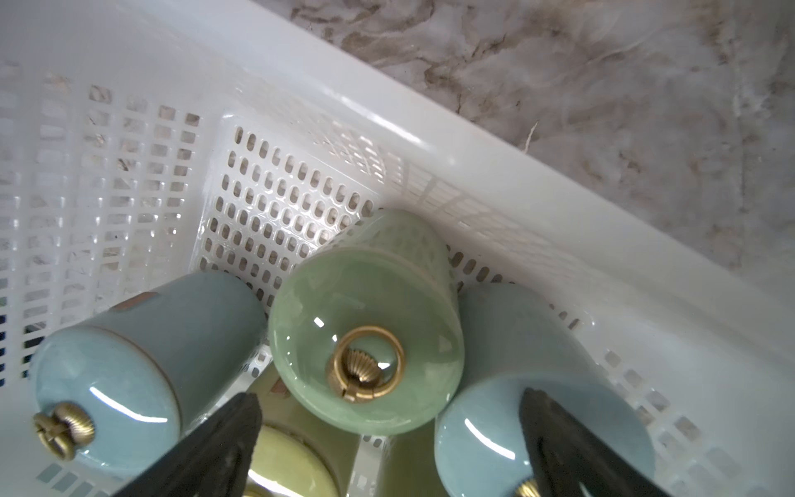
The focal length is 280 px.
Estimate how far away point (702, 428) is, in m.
0.123
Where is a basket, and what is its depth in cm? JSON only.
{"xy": [202, 140], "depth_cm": 17.6}
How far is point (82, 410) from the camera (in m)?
0.125
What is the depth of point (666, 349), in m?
0.136
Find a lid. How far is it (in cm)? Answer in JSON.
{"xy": [95, 378], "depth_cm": 12.4}
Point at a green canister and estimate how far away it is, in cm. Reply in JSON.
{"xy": [362, 325], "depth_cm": 9.7}
